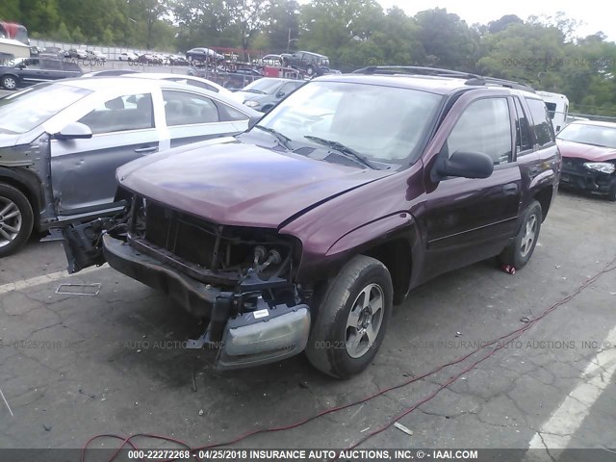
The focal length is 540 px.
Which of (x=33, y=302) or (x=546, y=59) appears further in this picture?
(x=546, y=59)

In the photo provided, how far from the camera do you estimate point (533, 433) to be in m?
3.22

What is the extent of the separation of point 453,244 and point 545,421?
4.70 feet

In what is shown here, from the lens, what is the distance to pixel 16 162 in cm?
487

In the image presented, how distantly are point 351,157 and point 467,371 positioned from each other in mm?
1716

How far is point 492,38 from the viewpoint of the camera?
67250 mm

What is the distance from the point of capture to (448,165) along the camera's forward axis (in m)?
3.85

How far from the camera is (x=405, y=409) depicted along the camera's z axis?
3320mm

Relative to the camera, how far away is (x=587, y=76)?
51.3 metres

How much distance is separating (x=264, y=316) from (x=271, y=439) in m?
0.68

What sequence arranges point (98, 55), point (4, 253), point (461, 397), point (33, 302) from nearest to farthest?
point (461, 397), point (33, 302), point (4, 253), point (98, 55)

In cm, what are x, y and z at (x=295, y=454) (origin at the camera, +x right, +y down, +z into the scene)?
(-6, 118, 286)

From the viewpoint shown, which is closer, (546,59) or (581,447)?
(581,447)

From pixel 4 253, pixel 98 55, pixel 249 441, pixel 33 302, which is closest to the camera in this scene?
pixel 249 441

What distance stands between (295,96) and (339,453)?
10.1 feet

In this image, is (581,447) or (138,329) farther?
(138,329)

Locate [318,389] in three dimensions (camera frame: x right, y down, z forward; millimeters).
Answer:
(64, 1004, 3443)

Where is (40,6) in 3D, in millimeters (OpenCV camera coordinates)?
(-33058, -27816, 67188)

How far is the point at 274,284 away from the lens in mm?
3029

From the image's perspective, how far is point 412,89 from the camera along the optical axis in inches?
169

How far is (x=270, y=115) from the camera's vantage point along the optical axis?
4.77 metres

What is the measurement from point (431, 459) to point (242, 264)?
152cm

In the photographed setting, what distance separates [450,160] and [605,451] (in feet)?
6.69
